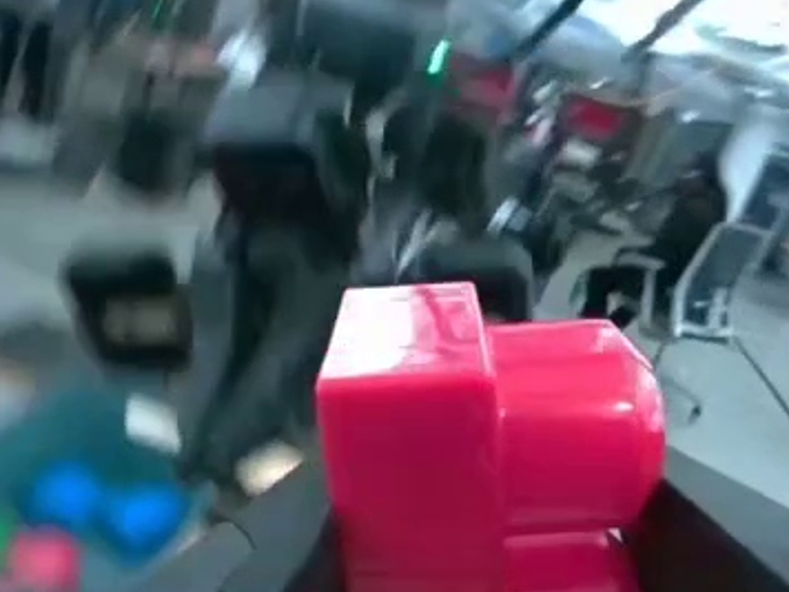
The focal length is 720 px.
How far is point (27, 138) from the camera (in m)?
4.23
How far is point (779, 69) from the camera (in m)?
3.96
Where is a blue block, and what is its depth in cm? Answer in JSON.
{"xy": [67, 493], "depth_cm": 67.9}
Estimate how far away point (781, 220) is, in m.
4.36
